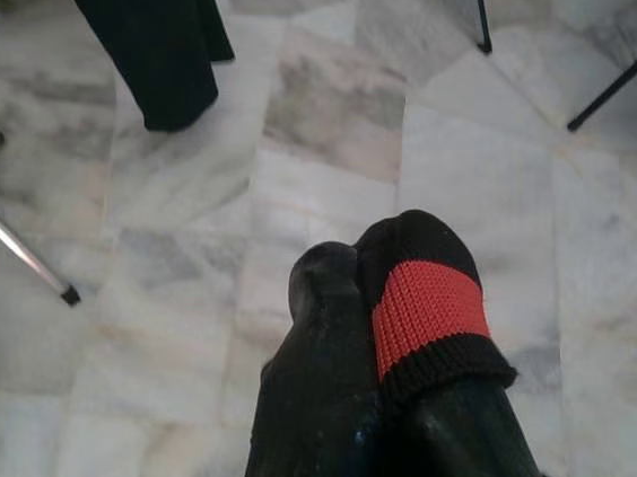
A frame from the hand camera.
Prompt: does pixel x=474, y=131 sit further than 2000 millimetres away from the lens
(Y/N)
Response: N

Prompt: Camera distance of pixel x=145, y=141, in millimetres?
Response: 977 millimetres

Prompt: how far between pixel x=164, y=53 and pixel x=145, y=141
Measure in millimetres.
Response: 349 millimetres

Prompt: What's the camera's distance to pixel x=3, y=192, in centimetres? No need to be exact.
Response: 93 centimetres

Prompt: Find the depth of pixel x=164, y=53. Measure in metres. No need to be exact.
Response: 0.67 metres

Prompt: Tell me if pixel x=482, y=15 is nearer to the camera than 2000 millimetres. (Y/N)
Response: Y

